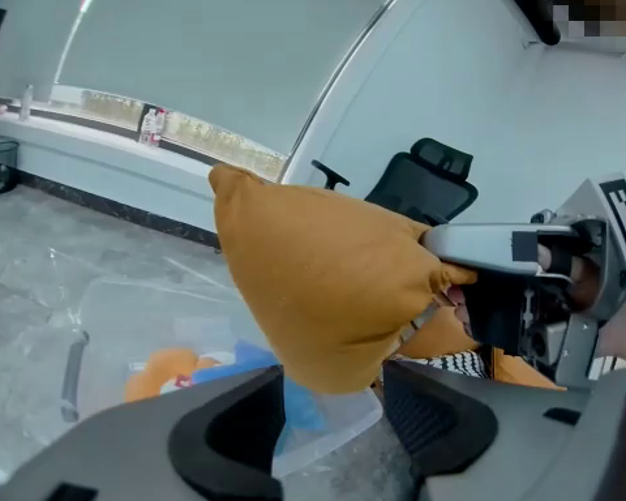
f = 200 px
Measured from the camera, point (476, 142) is 1.030 meters away.
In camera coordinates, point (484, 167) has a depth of 1.023 meters.
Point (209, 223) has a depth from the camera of 1.038 meters.
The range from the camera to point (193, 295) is 0.777 meters.
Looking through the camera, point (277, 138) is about 1.042 meters away.
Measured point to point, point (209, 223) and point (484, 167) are 1.779 meters apart.
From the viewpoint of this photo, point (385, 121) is 0.935 meters away.
